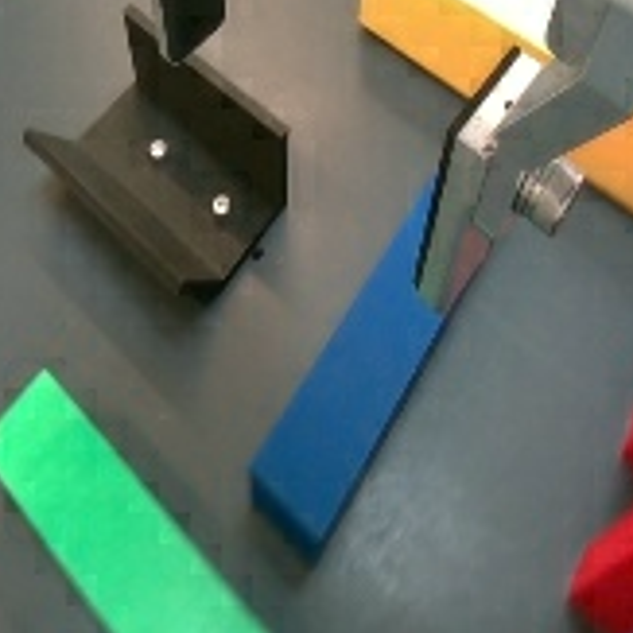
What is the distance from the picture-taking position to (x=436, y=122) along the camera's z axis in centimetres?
38.6

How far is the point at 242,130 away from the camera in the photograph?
1.078 ft

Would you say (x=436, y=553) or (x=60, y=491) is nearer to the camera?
(x=60, y=491)

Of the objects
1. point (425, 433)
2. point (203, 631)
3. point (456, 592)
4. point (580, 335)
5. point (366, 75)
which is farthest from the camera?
point (366, 75)

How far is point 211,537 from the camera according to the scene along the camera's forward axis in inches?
11.04

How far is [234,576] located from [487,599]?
0.112 meters

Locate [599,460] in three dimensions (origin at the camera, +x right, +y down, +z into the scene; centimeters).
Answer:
(13.7, 5.2, 30.7)

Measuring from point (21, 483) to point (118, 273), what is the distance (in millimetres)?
109

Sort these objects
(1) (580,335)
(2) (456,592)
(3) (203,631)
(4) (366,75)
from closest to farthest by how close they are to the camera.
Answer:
(3) (203,631) → (2) (456,592) → (1) (580,335) → (4) (366,75)

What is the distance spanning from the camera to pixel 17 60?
1.270ft

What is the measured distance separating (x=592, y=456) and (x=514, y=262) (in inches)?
3.44

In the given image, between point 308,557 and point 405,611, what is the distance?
4.6 cm

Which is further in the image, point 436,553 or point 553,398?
point 553,398

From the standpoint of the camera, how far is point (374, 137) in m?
0.377

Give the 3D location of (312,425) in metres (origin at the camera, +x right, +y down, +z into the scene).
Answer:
(-0.002, 0.035, 0.265)

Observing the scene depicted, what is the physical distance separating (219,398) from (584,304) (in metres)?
0.201

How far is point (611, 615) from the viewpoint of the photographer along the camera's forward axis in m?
0.265

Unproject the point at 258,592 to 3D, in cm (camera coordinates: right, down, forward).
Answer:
(-2.6, 9.2, 27.4)

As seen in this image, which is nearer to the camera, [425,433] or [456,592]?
[456,592]

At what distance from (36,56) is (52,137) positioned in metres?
0.090

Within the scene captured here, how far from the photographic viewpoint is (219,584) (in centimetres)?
23.8

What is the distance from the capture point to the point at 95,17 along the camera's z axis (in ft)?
1.332

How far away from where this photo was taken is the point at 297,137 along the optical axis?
0.374 meters
